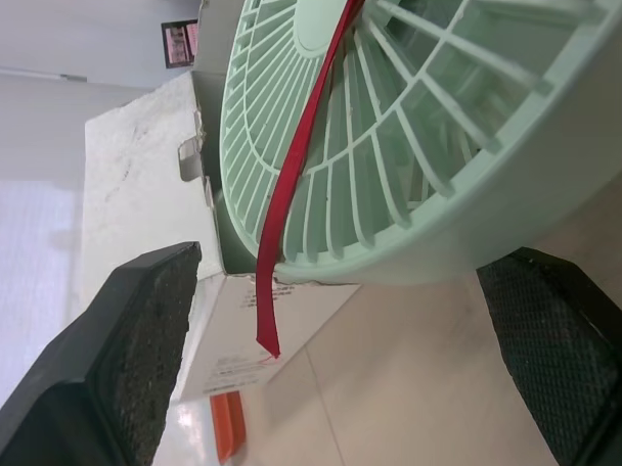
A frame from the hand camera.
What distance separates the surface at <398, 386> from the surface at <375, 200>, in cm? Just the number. 13.9
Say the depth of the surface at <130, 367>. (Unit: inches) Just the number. 2.5
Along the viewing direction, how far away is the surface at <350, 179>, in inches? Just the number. 3.0
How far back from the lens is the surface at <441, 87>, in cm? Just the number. 6.7
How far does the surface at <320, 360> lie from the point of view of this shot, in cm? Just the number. 26.6
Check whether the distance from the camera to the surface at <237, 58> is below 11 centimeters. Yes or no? No
